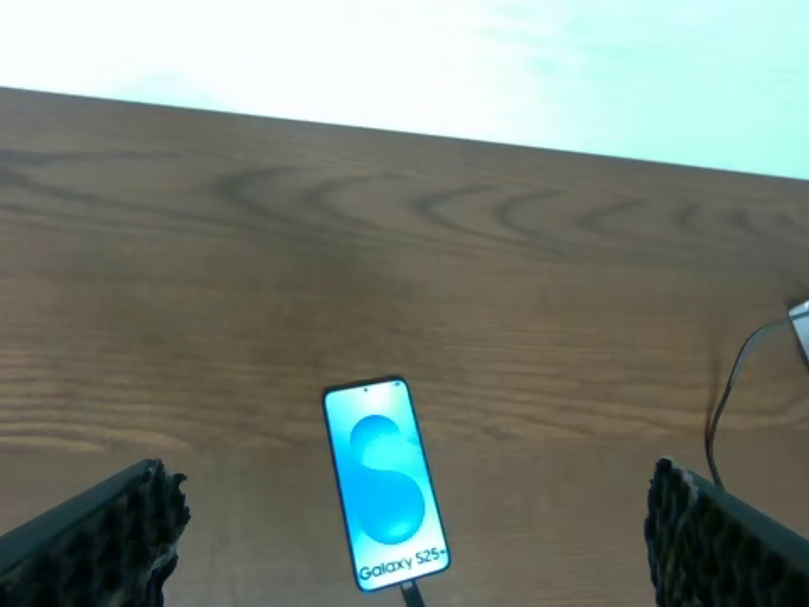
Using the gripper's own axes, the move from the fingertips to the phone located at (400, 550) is 1.6 cm left, 28.4 cm down and 22.3 cm forward.
